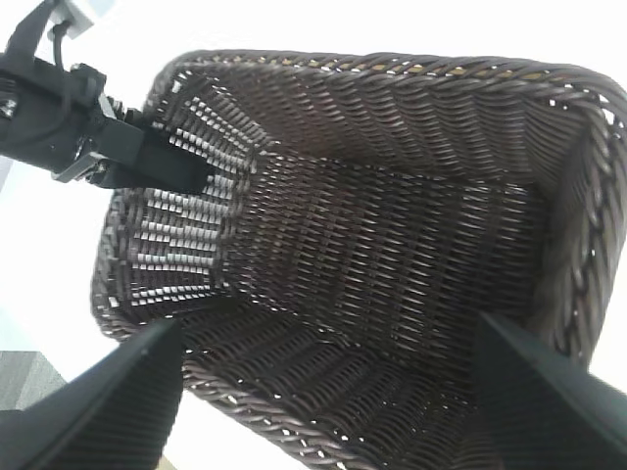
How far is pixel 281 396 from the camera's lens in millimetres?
265

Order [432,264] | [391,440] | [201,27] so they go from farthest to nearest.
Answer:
[201,27], [432,264], [391,440]

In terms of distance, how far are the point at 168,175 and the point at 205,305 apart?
0.320 ft

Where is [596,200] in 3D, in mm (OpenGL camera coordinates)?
(101, 9, -183)

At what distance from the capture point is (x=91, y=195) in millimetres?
540

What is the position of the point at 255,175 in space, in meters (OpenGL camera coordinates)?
(-0.051, 0.040, -0.413)

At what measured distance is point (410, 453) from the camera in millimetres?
233

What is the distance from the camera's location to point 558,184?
0.263 m

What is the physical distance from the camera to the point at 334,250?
1.172 ft

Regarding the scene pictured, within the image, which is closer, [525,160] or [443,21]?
[525,160]

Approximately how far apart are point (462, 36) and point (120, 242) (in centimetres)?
28.2

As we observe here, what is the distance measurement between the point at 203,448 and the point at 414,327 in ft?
0.626

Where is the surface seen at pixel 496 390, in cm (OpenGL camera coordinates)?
(3.3, -3.1, -9.3)

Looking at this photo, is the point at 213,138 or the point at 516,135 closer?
the point at 516,135

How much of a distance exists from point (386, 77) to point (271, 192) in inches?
6.81

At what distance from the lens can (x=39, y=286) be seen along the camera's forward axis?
0.546 metres

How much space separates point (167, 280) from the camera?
1.211 feet

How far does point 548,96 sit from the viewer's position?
0.676 feet

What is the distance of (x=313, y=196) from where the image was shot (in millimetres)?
380

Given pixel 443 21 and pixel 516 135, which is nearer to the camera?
pixel 516 135

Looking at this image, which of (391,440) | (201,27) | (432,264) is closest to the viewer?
(391,440)

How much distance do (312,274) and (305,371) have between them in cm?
8.3

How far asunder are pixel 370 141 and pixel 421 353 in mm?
135
